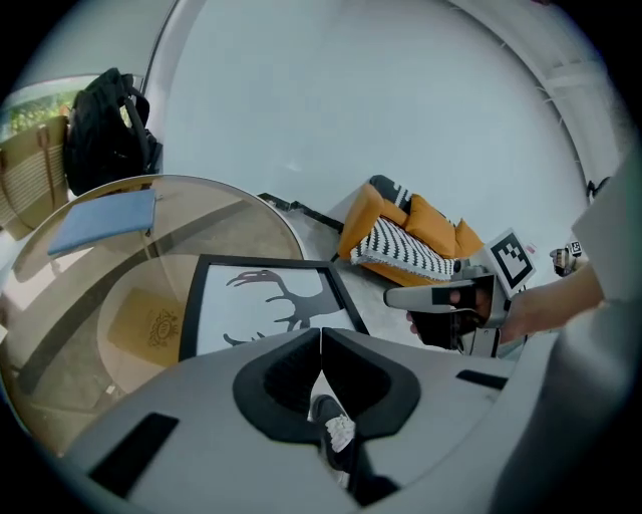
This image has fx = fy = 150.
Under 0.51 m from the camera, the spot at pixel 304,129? No.
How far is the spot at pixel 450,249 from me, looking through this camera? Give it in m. 1.083 m.
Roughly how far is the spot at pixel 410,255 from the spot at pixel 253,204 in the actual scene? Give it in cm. 88.6 cm.
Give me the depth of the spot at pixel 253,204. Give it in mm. 394 mm.
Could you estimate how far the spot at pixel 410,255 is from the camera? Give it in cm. 85.6 cm.
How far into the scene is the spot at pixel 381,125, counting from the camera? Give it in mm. 1029 mm.
